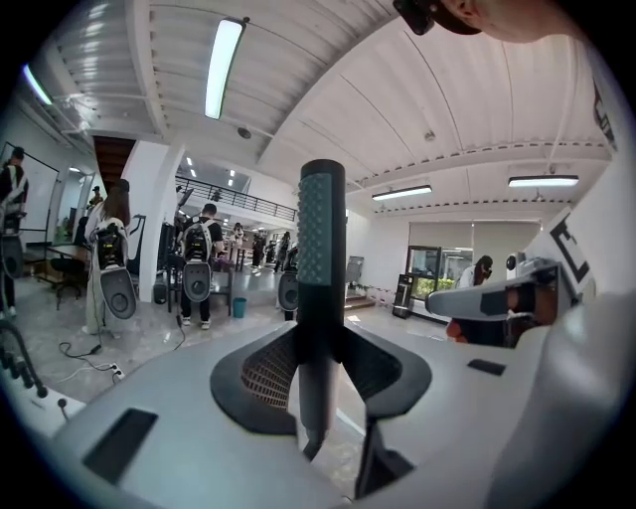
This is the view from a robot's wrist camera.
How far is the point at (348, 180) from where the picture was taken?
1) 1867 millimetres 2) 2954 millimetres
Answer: 2
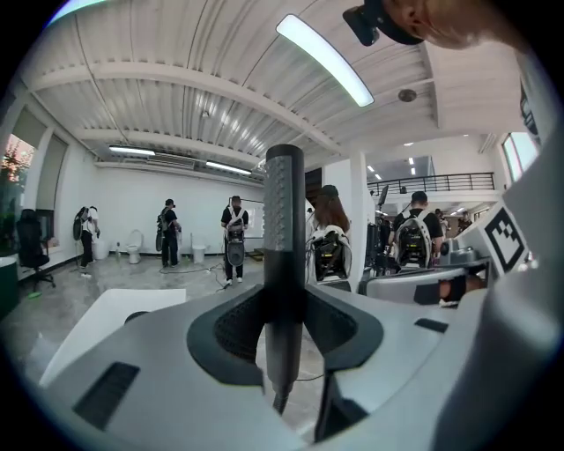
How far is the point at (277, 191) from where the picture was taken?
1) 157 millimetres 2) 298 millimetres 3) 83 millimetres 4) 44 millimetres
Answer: 3
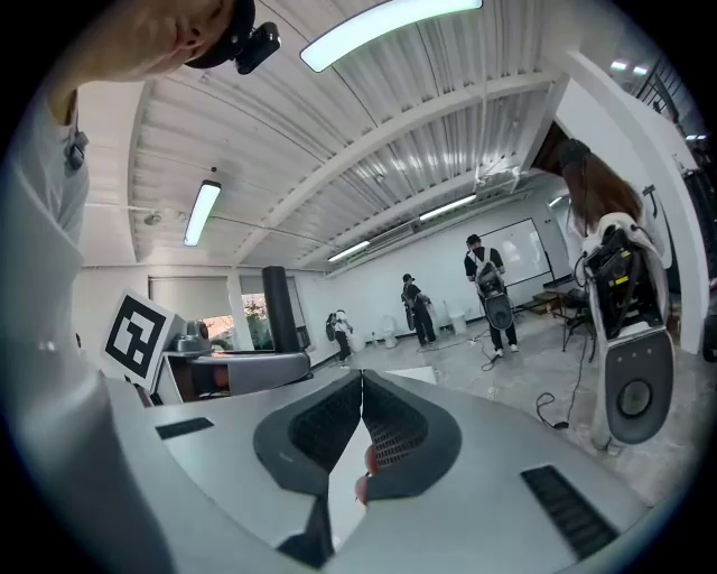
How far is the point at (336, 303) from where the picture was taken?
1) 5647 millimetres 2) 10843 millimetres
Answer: 1
